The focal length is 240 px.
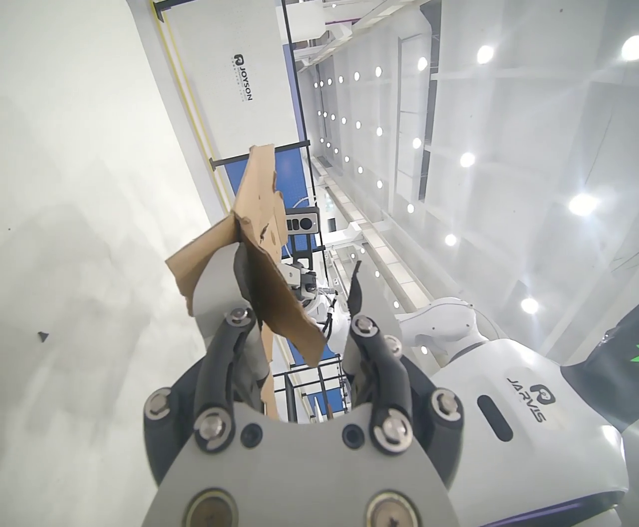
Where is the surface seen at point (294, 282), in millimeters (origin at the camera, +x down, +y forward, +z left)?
(17, 274, 13)

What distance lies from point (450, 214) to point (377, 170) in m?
2.566

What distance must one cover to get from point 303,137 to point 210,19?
1359 mm

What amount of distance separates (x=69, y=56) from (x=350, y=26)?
695.6cm

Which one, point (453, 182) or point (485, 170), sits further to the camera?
point (453, 182)

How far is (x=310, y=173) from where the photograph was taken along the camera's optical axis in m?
3.058

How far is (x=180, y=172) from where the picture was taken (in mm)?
470

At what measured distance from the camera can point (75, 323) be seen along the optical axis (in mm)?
186

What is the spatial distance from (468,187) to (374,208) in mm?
3044

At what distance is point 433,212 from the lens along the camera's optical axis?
5.103 m

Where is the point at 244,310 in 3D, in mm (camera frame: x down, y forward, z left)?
(17, 93, 24)

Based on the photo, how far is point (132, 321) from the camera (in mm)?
257

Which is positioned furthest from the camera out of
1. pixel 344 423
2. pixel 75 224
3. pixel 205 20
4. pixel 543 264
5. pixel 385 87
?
pixel 385 87

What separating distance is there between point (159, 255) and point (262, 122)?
2758 mm

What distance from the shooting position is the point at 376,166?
6488mm

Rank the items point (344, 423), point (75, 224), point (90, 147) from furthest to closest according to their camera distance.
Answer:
point (90, 147)
point (75, 224)
point (344, 423)

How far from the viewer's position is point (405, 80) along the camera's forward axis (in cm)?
477.2

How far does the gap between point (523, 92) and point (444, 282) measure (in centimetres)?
348.1

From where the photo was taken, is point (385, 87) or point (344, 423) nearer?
point (344, 423)

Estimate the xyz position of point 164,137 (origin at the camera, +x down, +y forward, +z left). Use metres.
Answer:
(-0.238, 0.423, 0.256)

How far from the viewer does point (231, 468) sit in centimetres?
5.1

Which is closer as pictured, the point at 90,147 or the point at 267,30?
the point at 90,147

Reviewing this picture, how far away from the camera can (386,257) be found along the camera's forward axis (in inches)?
253.79
